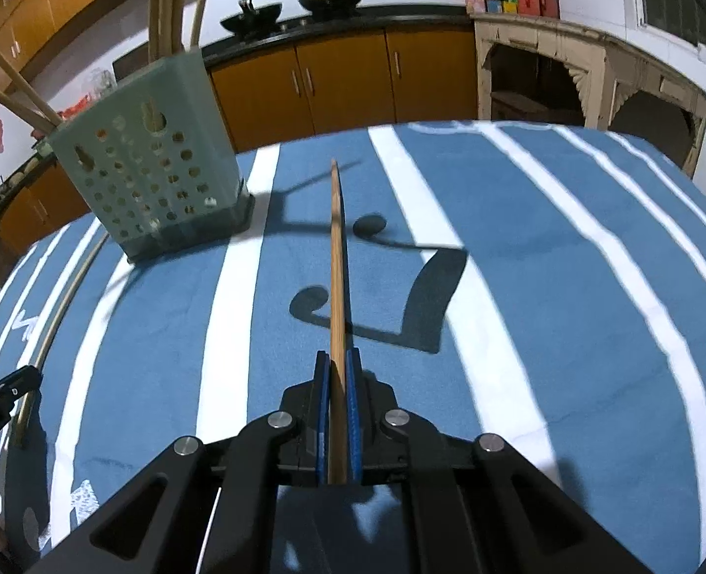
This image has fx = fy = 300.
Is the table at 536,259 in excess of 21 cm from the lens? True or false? False.
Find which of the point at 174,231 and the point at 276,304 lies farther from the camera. The point at 174,231.
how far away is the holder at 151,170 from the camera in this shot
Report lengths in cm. 16.7 cm.
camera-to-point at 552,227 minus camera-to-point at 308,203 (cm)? -5.1 cm.
